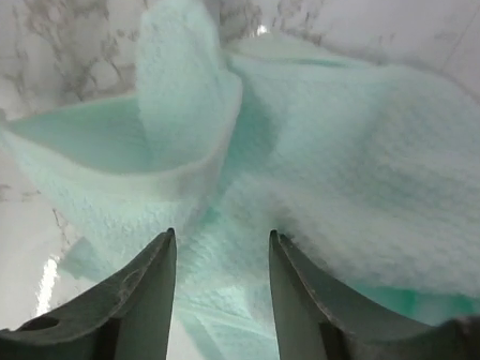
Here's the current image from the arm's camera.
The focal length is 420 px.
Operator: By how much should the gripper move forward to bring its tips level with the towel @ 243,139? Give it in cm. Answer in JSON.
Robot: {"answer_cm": 4.9}
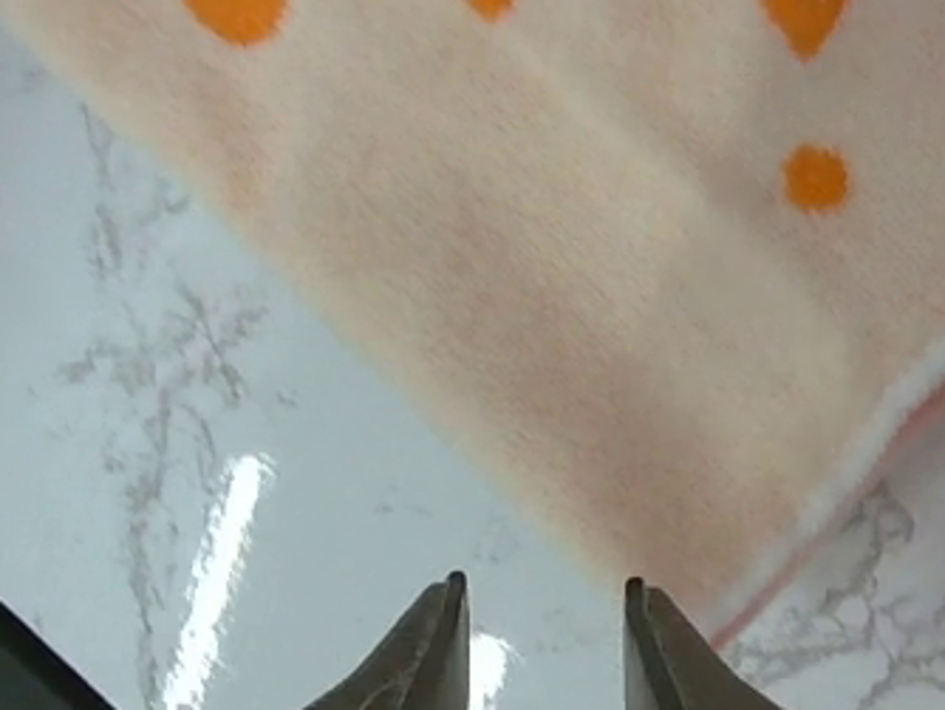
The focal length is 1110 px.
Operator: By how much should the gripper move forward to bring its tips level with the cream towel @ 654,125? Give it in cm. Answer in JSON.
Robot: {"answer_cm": 8.5}
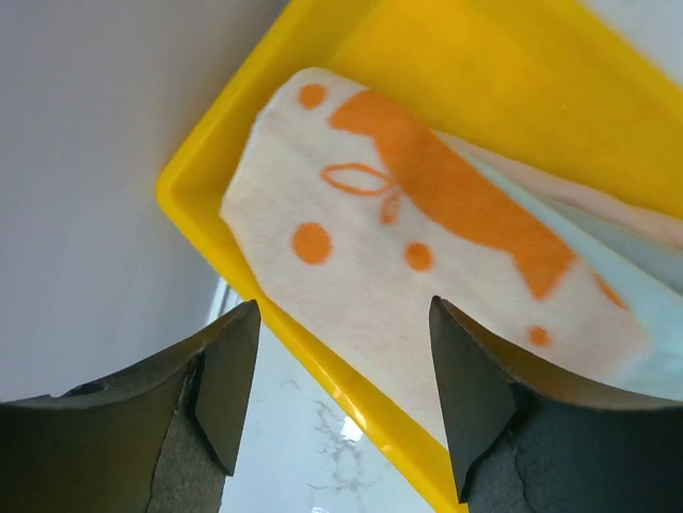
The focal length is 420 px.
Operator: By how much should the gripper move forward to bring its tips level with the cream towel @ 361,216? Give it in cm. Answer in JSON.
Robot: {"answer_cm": 9.2}
